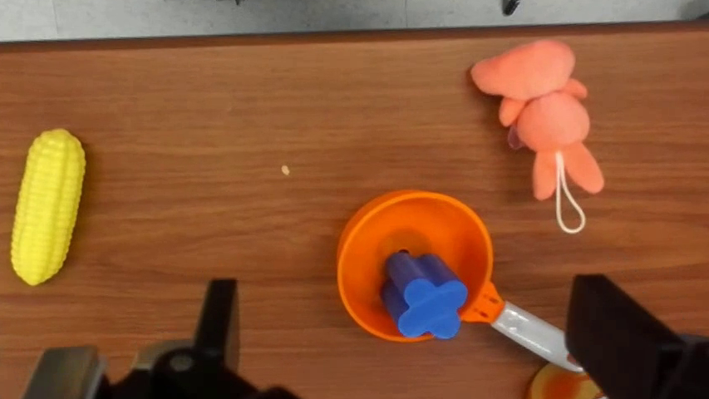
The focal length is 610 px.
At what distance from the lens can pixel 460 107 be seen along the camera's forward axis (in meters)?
0.36

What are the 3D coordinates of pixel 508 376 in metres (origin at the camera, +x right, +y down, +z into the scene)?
(0.096, 0.111, 0.389)

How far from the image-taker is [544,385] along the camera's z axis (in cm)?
37.5

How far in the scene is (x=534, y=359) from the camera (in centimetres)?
38.8

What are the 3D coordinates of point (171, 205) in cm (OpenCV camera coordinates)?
(-10.8, 0.4, 35.2)

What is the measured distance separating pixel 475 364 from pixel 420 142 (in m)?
0.14

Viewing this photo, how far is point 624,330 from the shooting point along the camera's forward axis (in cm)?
13.9

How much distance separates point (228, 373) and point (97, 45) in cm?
28.4

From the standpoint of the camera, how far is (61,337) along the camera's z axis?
0.36 m

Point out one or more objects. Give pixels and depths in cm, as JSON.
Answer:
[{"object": "block", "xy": [433, 311], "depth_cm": 32.4}, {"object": "pan", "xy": [357, 266], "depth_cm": 35.5}]

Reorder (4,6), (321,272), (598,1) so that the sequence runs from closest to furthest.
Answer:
(321,272)
(4,6)
(598,1)

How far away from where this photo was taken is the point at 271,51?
0.34m

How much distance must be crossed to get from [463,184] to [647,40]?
127 mm

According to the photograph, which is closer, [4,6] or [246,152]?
[246,152]

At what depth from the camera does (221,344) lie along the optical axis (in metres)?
0.12

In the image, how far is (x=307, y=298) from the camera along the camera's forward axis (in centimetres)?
36.9

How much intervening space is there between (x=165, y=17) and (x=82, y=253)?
30.47 inches

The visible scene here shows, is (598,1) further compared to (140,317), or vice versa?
(598,1)
